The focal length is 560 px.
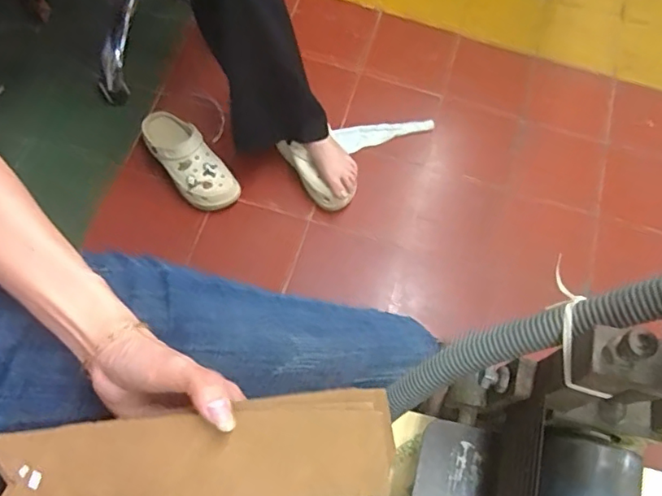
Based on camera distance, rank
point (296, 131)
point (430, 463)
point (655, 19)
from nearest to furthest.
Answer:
point (430, 463)
point (296, 131)
point (655, 19)

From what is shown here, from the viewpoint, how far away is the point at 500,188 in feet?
3.959

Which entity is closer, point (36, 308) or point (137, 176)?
point (36, 308)

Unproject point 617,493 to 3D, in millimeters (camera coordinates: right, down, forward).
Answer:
(188, 161, 338)

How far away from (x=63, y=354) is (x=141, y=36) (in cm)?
100.5

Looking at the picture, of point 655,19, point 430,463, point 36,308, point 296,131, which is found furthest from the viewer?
point 655,19

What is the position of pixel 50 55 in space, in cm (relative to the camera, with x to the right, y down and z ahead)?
(-57.9, -39.7, 125.9)

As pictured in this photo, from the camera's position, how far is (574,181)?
4.008 ft

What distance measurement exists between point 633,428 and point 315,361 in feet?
0.893

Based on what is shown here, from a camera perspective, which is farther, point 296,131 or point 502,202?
point 502,202

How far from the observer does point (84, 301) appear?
0.381 meters

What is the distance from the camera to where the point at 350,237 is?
3.737 ft

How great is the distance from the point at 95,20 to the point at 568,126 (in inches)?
45.50

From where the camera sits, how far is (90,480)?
0.322 metres

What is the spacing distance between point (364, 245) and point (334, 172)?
159mm

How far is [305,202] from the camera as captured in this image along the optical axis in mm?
1167

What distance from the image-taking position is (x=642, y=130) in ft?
4.037

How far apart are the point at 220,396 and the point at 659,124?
4.159ft

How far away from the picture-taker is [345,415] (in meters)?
0.354

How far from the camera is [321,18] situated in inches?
51.50

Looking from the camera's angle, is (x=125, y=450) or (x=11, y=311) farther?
(x=11, y=311)

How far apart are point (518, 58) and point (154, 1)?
80.4 centimetres

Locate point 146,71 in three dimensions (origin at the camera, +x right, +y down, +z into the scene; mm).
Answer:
(-389, -374, 1271)
